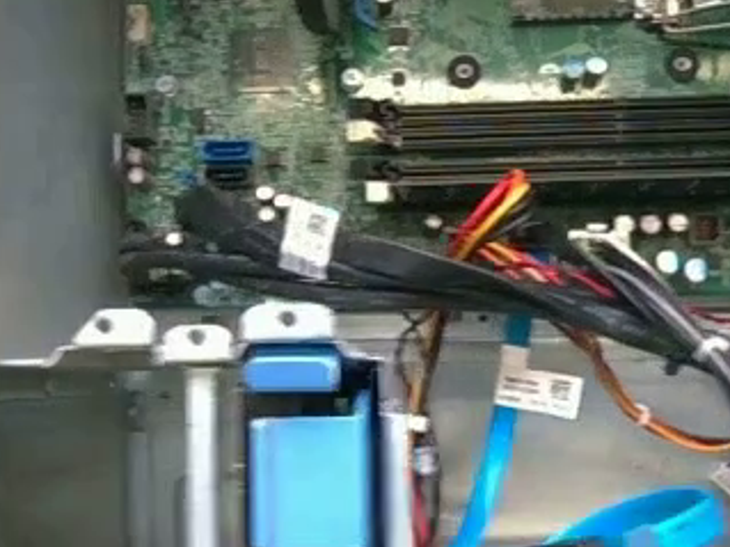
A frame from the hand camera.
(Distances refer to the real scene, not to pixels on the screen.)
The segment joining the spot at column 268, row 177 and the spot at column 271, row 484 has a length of 0.167 metres.
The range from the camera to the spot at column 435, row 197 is 0.304 metres.
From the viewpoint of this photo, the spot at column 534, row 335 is 0.276 metres away.
